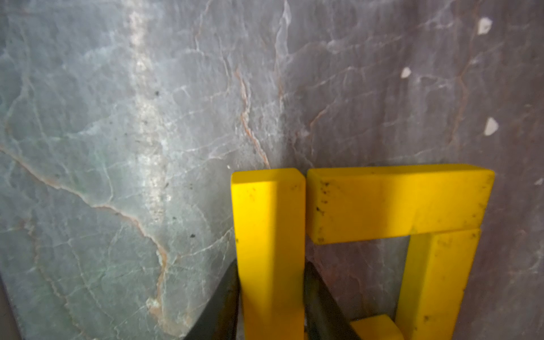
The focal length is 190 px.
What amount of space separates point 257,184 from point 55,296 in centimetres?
10.2

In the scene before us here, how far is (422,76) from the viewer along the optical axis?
0.093 meters

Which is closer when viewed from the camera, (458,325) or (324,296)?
(324,296)

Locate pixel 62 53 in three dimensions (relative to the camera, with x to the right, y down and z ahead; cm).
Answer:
(-7.1, -3.6, 6.5)

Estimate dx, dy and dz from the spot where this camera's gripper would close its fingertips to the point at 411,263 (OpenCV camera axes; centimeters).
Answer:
(8.3, 0.3, 1.7)

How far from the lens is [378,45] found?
0.281 feet

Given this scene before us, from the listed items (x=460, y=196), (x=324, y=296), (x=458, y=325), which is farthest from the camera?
(x=458, y=325)

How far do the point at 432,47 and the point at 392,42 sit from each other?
0.022m

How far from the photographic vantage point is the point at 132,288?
0.293ft

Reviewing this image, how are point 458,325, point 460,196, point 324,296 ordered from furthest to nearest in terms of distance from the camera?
point 458,325 → point 460,196 → point 324,296

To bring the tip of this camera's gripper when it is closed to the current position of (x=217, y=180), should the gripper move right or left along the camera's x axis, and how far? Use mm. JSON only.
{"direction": "left", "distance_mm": 24}

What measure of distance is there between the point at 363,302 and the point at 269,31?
148 mm

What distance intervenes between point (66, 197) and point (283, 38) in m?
0.105

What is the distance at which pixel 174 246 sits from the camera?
0.289 ft

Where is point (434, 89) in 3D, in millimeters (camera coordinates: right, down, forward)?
(83, -36, 96)

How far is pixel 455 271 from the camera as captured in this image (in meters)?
0.105

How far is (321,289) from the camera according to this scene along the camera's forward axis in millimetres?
75

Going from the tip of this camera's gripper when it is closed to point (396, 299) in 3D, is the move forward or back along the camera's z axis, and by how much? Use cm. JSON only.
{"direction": "forward", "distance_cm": 2.8}

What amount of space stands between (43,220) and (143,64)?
7.1cm

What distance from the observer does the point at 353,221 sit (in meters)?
0.084

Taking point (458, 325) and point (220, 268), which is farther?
point (458, 325)

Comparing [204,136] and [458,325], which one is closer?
[204,136]

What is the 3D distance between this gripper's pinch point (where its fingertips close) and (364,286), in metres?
0.064

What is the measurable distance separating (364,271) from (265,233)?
7.8 cm

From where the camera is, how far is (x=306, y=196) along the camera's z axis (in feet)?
0.282

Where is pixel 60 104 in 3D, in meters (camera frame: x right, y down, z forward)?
(-0.075, -0.021, 0.069)

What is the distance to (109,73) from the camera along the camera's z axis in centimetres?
6.9
